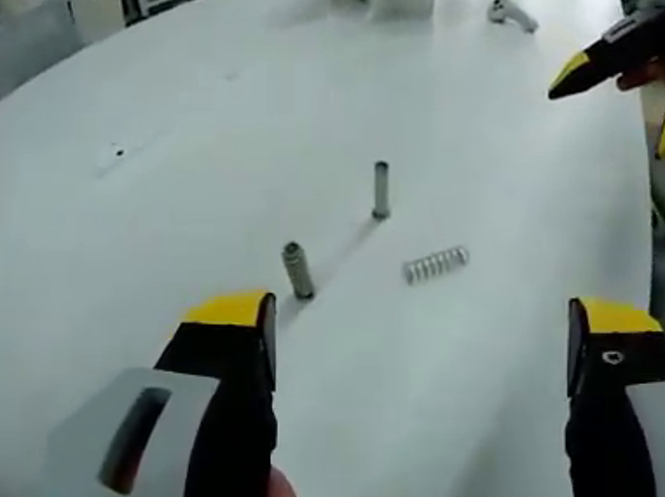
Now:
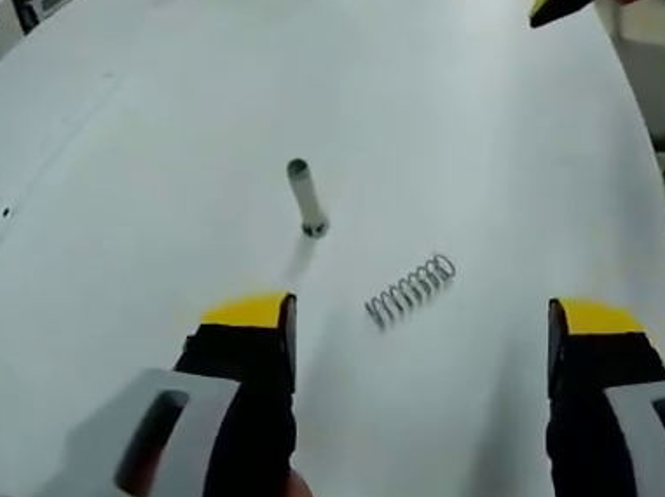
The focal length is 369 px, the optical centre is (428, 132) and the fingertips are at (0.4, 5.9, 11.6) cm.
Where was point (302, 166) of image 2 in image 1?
[385, 167]
